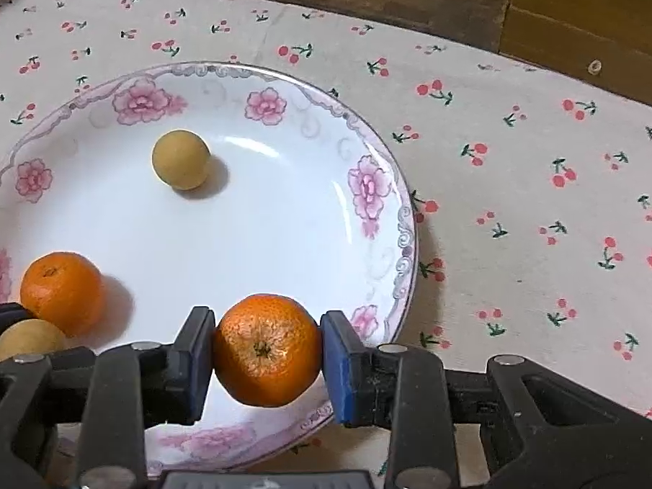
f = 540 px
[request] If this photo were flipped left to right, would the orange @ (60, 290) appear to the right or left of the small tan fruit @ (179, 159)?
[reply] right
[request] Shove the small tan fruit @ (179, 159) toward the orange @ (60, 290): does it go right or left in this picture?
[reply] left
